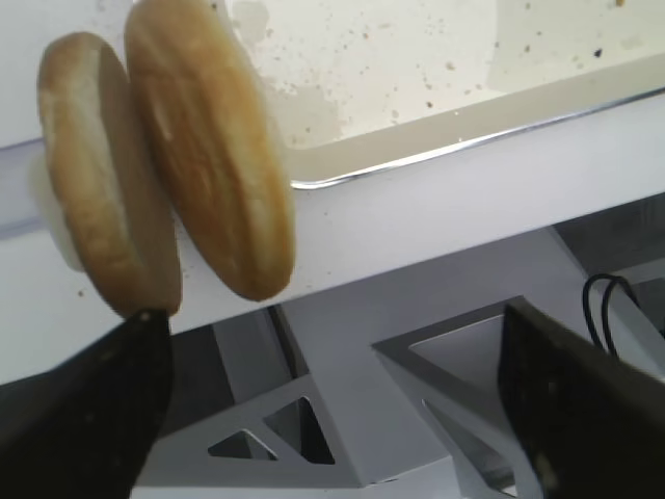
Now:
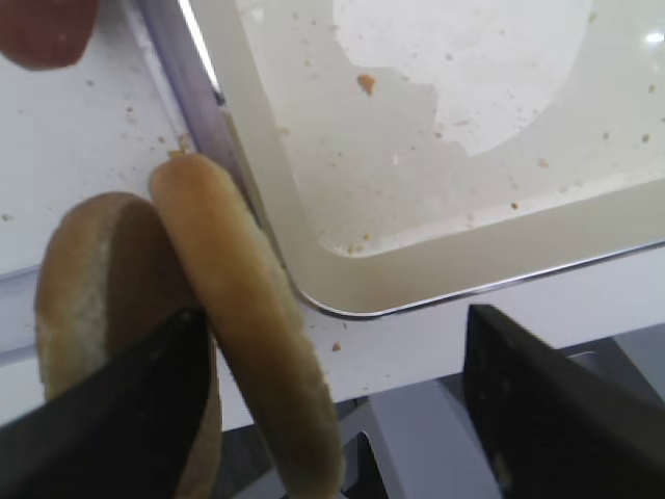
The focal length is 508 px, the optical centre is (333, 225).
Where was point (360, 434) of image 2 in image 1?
[301, 398]
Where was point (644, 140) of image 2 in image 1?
[526, 50]
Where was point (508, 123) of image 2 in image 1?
[421, 28]
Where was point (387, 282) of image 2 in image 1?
[326, 163]
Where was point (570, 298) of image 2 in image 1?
[479, 195]
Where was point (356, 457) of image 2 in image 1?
[299, 421]
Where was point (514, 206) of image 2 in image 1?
[429, 105]
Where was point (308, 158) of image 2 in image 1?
[257, 51]
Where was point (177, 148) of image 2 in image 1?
hidden
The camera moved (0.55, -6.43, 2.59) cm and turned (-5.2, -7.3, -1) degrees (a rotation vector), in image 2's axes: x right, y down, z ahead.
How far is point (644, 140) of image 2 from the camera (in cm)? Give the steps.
Match in image 1: (526, 50)
Lens distortion: small
Corrected for the turn = (526, 50) rotated by (5.2, 7.3, 1) degrees = (617, -12)
Disparity in y = -12 - 140 = -152 px
Pixels from centre = -12 - 225 = -237 px
Depth = (focal length * move down - pixels from centre * move ahead) / disparity = (508 * (-6.43) - (-237) * 2.59) / (-152) = (-3266.44 - (-613.83)) / (-152) = -2652.61 / (-152) = 17.5 cm
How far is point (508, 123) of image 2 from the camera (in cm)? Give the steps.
Match in image 1: (421, 28)
Lens distortion: small
Corrected for the turn = (421, 28) rotated by (5.2, 7.3, 1) degrees = (499, -32)
Disparity in y = -32 - 123 = -155 px
Pixels from centre = -32 - 225 = -257 px
Depth = (focal length * move down - pixels from centre * move ahead) / disparity = (508 * (-6.43) - (-257) * 2.59) / (-155) = (-3266.44 - (-665.63)) / (-155) = -2600.81 / (-155) = 16.8 cm
